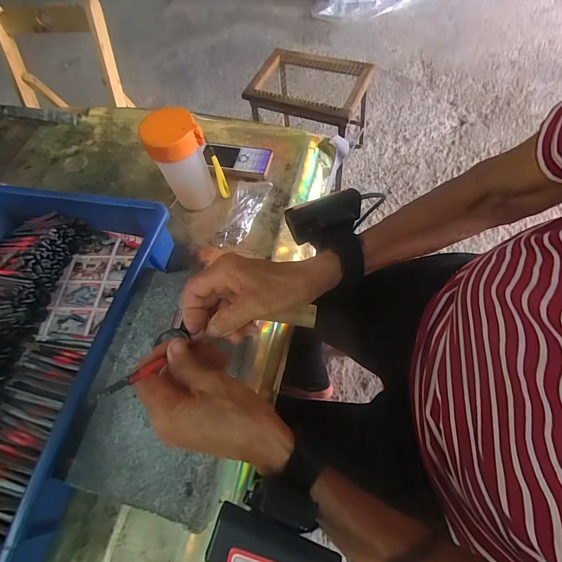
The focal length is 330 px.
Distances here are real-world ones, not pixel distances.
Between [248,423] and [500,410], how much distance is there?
16.7 cm

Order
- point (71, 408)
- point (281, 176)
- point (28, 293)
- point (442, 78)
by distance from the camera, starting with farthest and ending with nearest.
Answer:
1. point (442, 78)
2. point (281, 176)
3. point (28, 293)
4. point (71, 408)

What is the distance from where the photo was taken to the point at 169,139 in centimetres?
39.0

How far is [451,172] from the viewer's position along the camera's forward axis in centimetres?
115.9

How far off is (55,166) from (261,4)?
1877mm

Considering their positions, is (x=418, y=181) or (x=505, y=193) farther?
(x=418, y=181)

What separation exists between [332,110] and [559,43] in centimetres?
127.8

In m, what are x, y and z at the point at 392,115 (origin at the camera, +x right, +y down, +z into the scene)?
(0.456, -0.675, 1.330)

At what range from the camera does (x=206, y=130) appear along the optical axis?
1.897ft

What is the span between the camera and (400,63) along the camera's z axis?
1.463 meters

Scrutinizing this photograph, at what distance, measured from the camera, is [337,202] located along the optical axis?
29.6cm

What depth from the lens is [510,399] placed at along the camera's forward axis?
212 millimetres

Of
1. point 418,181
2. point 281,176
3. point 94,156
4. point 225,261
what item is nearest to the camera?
point 225,261

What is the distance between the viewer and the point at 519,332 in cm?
21.7

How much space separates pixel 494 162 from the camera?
0.980 feet

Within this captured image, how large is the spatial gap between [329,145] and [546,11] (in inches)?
72.44

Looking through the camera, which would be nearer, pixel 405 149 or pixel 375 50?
pixel 405 149

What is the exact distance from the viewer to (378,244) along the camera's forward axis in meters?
0.287

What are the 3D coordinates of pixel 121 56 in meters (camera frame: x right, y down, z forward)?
(-0.774, -1.090, 1.585)

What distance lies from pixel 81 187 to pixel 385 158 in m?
1.046

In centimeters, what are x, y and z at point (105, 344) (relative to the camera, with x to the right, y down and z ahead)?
(-19.1, 7.0, 35.5)

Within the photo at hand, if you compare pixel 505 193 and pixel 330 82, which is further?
pixel 330 82

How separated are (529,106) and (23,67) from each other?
5.677ft
